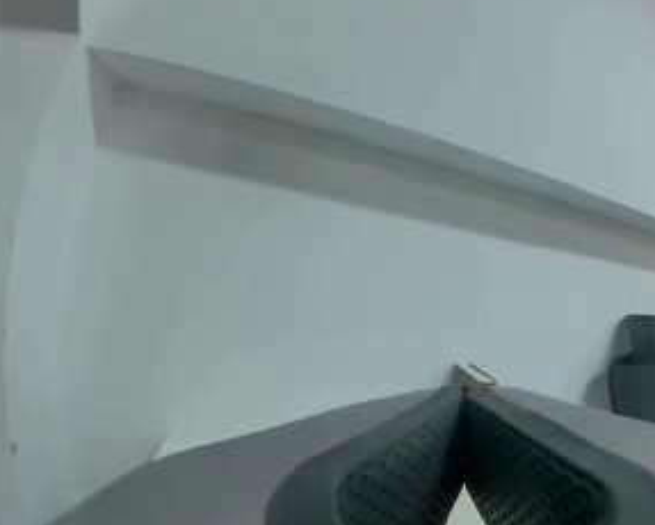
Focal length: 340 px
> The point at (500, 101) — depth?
about 66.1 centimeters
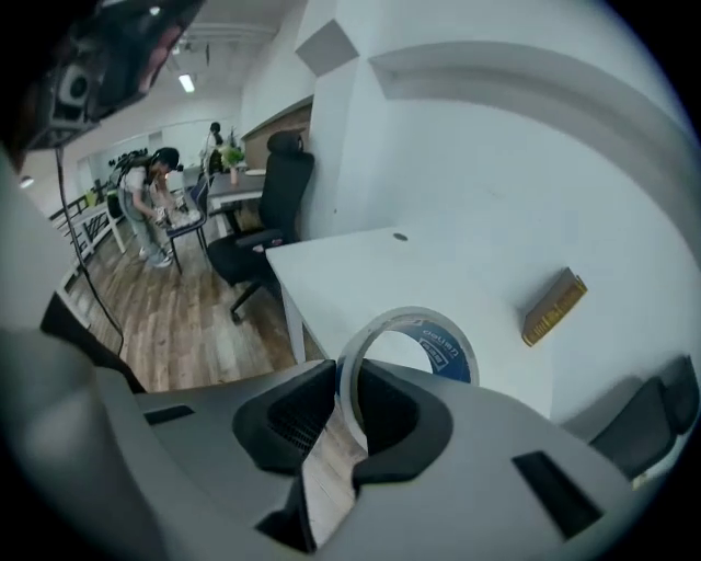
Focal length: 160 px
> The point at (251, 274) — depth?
about 87.5 centimeters
